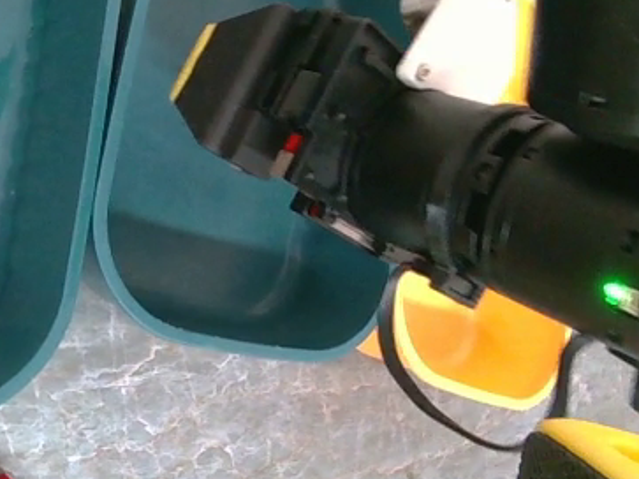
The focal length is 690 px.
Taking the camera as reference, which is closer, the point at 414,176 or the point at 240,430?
the point at 414,176

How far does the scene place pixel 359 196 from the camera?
237 millimetres

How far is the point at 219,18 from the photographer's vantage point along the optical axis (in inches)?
14.03

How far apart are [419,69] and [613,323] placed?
0.105m

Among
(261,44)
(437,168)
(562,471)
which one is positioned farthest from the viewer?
(261,44)

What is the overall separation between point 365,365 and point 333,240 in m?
0.094

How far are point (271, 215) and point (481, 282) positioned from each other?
18.1 centimetres

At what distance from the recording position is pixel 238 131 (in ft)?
0.784

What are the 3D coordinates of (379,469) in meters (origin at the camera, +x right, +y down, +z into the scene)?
(0.035, 0.140, 0.442)

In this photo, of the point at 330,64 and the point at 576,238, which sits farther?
the point at 330,64

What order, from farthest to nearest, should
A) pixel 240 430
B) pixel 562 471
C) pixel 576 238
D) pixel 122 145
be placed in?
pixel 240 430, pixel 122 145, pixel 576 238, pixel 562 471

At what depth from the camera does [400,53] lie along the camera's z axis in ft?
0.794

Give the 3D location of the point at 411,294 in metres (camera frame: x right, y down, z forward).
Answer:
(0.057, 0.035, 0.455)

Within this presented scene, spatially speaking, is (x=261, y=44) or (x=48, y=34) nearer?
(x=261, y=44)

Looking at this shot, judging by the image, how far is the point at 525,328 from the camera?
480mm

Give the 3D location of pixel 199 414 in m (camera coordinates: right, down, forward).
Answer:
(-0.061, 0.089, 0.354)

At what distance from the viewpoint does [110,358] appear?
320 mm

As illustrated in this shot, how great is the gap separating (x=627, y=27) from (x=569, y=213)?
0.049m

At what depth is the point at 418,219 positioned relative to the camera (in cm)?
21.9

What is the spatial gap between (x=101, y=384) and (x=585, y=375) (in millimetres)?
423

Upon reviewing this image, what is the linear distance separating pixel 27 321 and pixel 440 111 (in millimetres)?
168

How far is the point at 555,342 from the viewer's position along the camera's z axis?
463 mm

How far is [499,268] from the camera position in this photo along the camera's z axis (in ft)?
0.668
